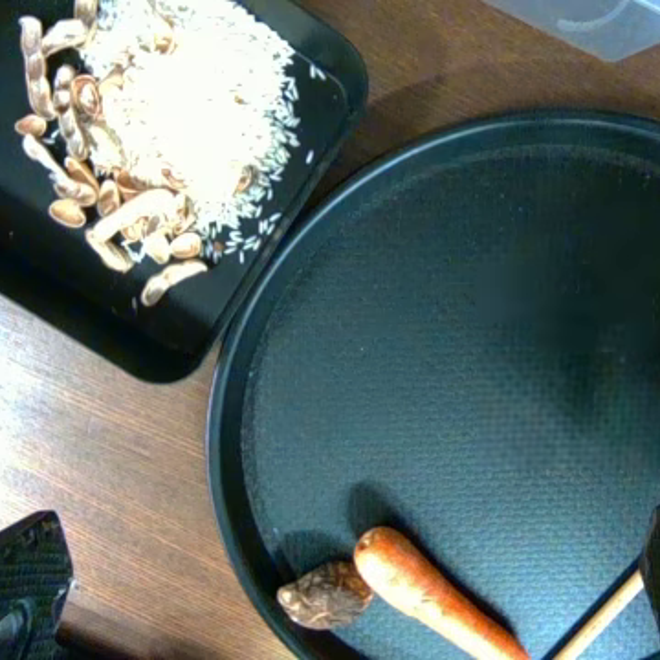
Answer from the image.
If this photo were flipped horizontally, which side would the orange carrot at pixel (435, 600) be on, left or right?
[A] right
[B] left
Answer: [B]
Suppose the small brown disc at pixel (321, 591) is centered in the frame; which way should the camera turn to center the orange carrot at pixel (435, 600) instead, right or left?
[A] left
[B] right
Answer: [B]
